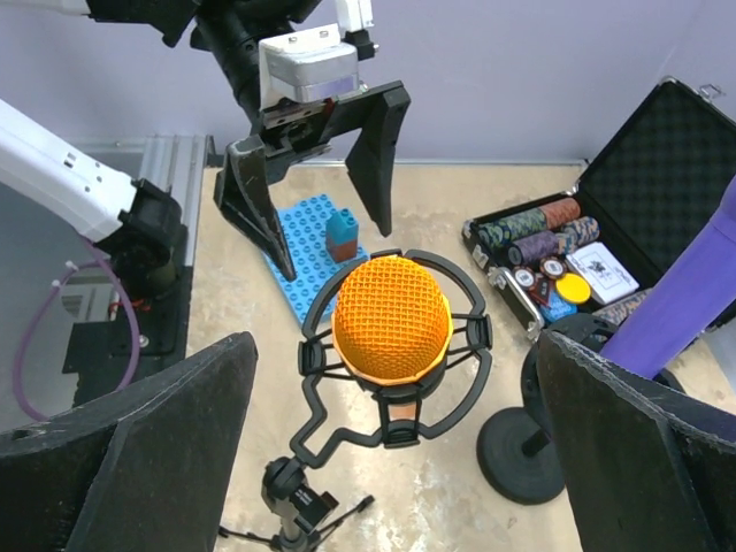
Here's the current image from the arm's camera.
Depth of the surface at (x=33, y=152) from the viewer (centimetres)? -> around 46 cm
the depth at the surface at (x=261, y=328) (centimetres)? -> around 64 cm
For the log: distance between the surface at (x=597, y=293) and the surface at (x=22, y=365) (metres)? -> around 0.72 m
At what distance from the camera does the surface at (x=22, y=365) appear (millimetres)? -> around 576 mm
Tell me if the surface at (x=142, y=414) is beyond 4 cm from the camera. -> yep
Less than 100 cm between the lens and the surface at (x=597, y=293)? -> yep
